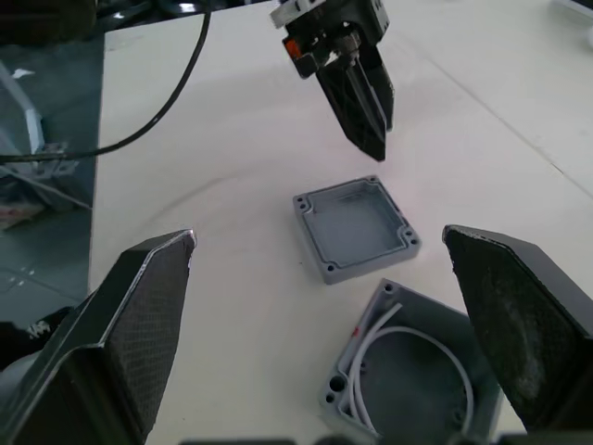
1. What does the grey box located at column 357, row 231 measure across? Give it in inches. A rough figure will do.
Roughly 3 inches.
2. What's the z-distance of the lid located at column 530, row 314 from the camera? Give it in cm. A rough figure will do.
Roughly 7 centimeters.
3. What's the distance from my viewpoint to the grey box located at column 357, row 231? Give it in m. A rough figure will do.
Roughly 0.27 meters.
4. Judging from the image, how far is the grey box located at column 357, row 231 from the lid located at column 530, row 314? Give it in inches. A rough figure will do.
Roughly 8 inches.
